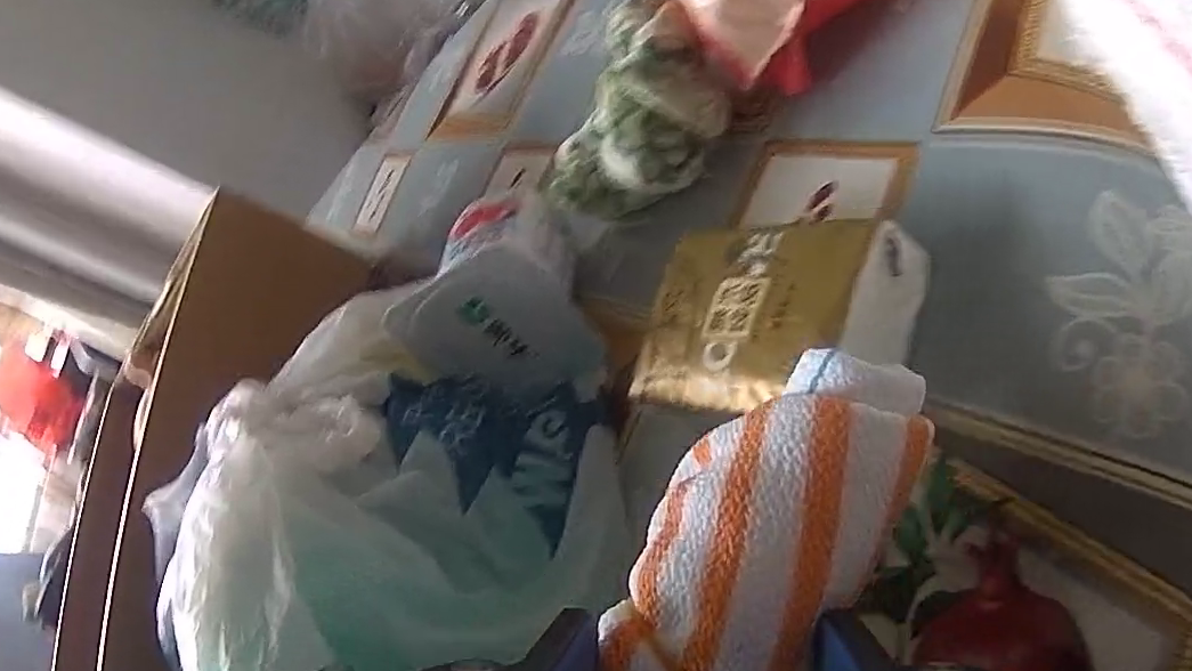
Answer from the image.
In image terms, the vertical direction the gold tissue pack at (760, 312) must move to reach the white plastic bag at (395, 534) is down.
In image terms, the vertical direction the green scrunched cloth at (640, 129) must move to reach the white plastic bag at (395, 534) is down.
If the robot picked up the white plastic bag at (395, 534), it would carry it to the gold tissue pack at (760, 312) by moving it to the right in the frame.
